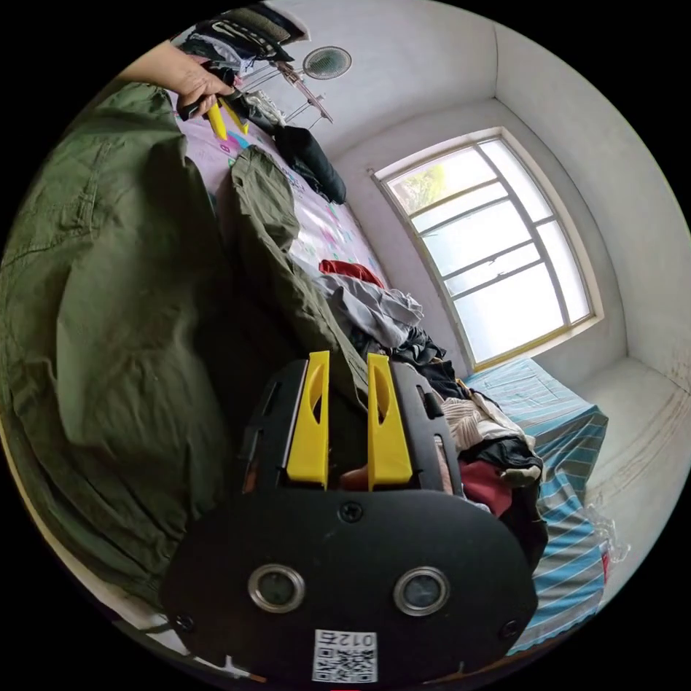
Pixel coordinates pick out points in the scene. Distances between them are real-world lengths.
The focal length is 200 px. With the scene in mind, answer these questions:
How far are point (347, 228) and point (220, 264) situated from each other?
136.7 cm

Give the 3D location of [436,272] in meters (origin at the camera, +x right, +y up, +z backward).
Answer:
(0.952, 0.774, -1.960)

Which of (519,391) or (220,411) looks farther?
(519,391)

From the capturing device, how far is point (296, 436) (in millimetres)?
69

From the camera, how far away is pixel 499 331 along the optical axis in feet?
6.308

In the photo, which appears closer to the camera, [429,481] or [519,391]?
[429,481]

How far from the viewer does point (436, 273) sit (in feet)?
6.405

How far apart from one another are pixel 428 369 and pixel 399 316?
0.242 metres

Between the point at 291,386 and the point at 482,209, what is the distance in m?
2.734

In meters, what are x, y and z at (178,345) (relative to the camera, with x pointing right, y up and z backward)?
(-0.126, 0.001, -0.123)

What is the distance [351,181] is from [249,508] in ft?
8.996

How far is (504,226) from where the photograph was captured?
1.647 m

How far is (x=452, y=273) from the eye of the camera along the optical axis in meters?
2.010

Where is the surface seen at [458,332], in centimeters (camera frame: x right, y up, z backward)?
(118.5, 14.8, -195.2)

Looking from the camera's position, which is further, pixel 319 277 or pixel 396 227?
pixel 396 227

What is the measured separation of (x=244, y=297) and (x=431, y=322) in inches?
80.96

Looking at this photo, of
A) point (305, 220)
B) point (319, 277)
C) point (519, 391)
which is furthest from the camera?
point (519, 391)

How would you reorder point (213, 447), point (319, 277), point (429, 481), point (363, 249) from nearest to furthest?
point (429, 481) < point (213, 447) < point (319, 277) < point (363, 249)

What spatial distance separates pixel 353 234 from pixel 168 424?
1673 mm

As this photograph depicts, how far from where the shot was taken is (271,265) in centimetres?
21.5

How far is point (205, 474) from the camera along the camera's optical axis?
0.359ft

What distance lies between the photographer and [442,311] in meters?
1.963

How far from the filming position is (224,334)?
0.646ft
